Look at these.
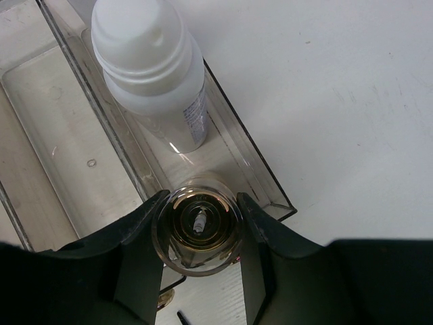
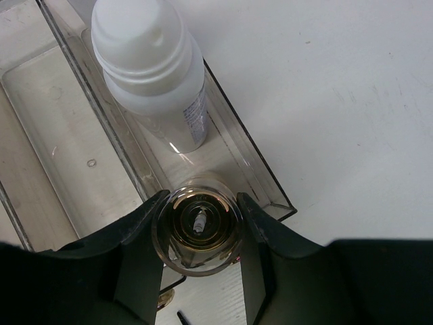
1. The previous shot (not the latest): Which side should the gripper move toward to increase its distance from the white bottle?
right
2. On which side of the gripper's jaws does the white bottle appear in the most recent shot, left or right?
left
